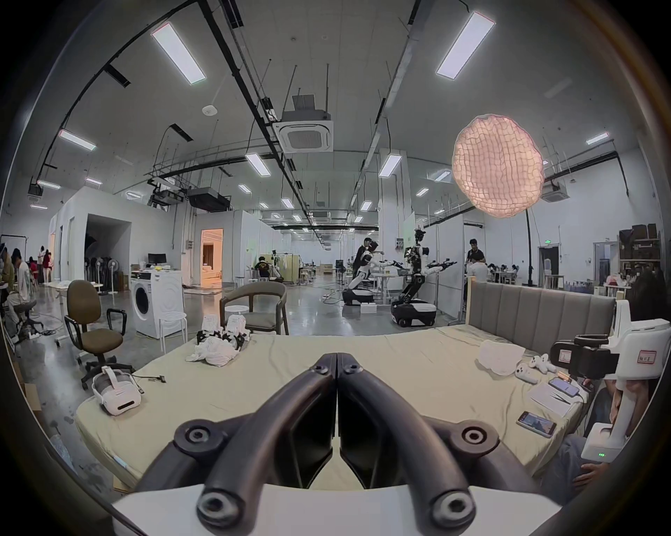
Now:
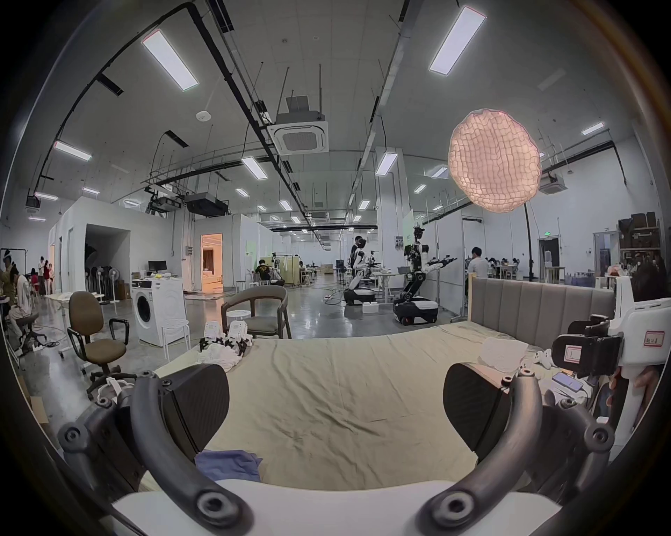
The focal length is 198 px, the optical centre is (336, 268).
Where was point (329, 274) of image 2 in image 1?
[328, 273]
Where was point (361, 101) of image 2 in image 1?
[367, 102]
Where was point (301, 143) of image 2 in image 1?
[306, 142]
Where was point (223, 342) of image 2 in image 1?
[221, 336]
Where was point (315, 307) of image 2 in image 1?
[313, 305]
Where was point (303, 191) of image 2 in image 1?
[306, 189]
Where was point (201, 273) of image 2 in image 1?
[200, 268]
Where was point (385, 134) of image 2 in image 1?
[390, 135]
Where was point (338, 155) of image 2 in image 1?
[342, 155]
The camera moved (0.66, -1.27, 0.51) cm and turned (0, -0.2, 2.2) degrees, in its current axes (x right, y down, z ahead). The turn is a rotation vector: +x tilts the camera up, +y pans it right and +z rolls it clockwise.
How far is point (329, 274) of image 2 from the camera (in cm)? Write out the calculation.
In image 1: (328, 273)
Lens distortion: small
Without the rotation = (328, 273) rotated by (0, 0.2, -2.2) degrees = (329, 273)
Shift in y = 273 - 274 = -1 px, too small to triangulate
Estimated depth ≈ 803.6 cm
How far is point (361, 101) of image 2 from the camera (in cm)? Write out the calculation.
In image 1: (367, 102)
Lens distortion: too large to triangulate
Estimated depth ≈ 393.7 cm
